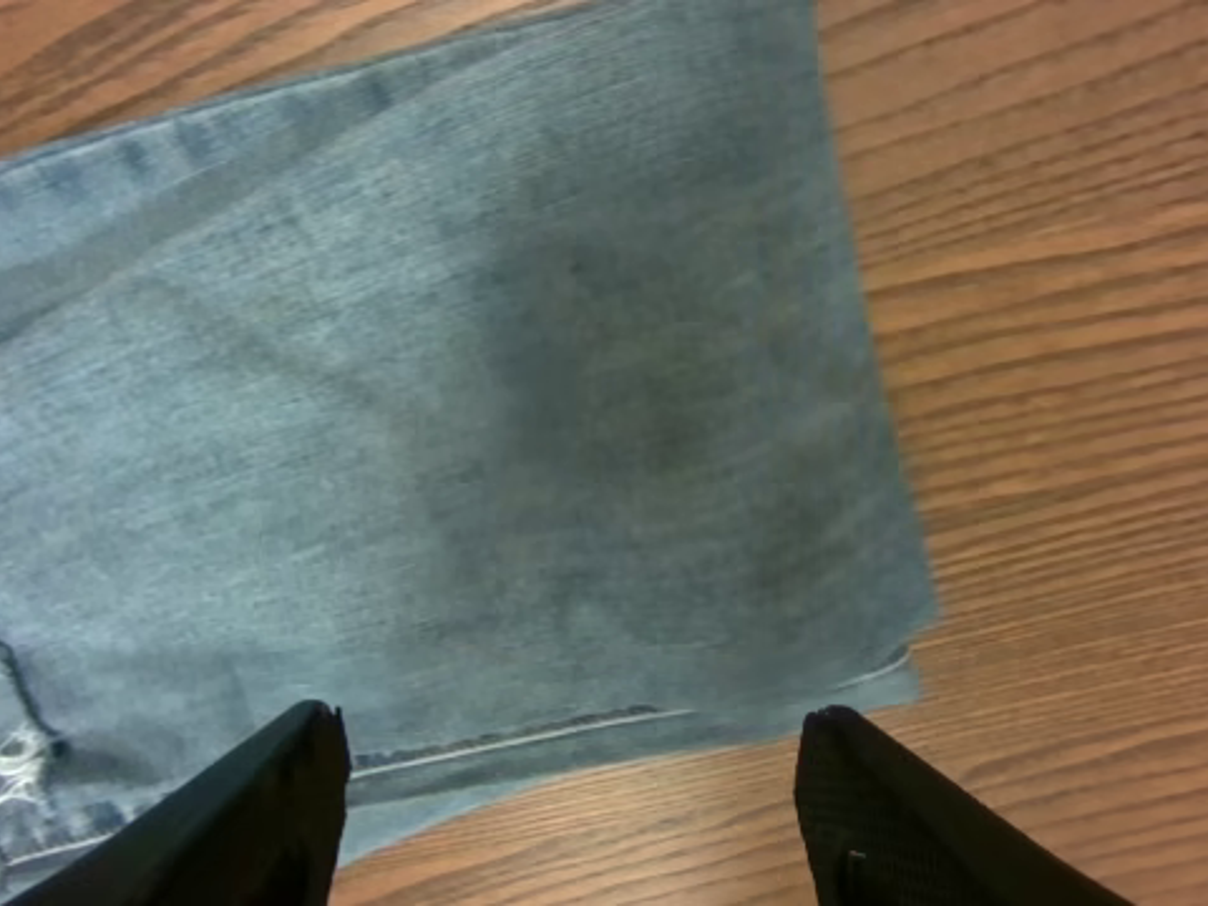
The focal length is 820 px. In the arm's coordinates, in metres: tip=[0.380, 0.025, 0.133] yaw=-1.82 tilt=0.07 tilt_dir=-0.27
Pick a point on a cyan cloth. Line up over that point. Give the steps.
Cyan cloth: pixel (333, 393)
Going straight down, the gripper lands at: (571, 399)
Gap right in the image ≈ -0.066 m
Gap up in the image ≈ 0.002 m
Image right, in the arm's axes = (cos(yaw), sin(yaw)) = (cos(-1.82), sin(-1.82)) = (-0.247, -0.969)
Image up, in the arm's axes = (-sin(yaw), cos(yaw)) = (0.969, -0.247)
Move = gap right × image right + gap up × image up = -0.066 × (-0.247, -0.969) + 0.002 × (0.969, -0.247) = (0.018, 0.063) m
Goal = tip + move = (0.380, 0.025) + (0.018, 0.063) = (0.398, 0.088) m
Distance to move = √(0.018² + 0.063²) = 0.066 m
Lined up already (within 0.02 m)? 0.066 ≥ 0.02, so no
